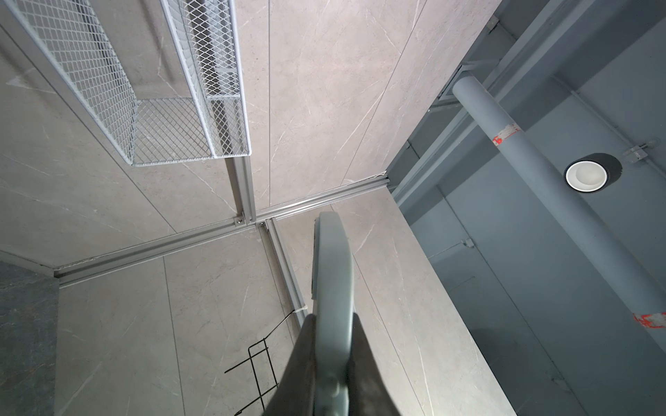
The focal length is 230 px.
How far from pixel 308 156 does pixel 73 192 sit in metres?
0.43

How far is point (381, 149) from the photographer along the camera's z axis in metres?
0.73

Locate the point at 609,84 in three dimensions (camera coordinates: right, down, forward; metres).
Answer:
(1.962, -0.746, 1.647)

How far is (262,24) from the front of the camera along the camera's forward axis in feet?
1.00

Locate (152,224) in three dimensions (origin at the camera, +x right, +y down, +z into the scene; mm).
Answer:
(-428, 59, 553)

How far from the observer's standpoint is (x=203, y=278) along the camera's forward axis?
2.052ft

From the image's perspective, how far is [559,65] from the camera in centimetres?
177.3

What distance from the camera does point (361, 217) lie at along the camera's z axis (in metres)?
0.82

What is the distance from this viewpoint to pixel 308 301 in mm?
656

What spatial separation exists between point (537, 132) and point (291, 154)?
8.136 ft

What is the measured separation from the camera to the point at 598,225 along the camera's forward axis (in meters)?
1.25

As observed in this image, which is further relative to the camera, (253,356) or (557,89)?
(557,89)

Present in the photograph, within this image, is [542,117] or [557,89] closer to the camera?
[557,89]

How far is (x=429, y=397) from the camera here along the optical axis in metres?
0.61

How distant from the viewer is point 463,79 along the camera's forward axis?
170.2 cm

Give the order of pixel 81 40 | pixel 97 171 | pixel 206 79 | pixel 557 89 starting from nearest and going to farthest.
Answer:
1. pixel 81 40
2. pixel 206 79
3. pixel 97 171
4. pixel 557 89

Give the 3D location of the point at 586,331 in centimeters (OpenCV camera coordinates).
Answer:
(230.9, 114.4, 211.9)

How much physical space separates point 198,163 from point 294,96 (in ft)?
0.74

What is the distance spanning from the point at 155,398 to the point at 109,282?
0.28m

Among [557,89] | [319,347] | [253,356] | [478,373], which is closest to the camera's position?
[319,347]

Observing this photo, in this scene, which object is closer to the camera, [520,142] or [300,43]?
[300,43]

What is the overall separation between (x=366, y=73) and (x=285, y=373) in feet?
1.55

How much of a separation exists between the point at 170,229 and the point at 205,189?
0.573ft

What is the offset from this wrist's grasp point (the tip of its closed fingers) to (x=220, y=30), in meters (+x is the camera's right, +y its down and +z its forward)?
(-0.124, -0.225, 0.165)

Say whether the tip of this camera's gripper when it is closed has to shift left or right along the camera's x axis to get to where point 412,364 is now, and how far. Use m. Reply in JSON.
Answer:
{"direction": "right", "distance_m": 0.218}

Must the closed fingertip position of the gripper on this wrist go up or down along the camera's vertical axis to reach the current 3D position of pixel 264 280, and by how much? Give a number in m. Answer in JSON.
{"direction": "down", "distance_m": 0.168}

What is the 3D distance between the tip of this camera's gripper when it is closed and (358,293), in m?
0.65
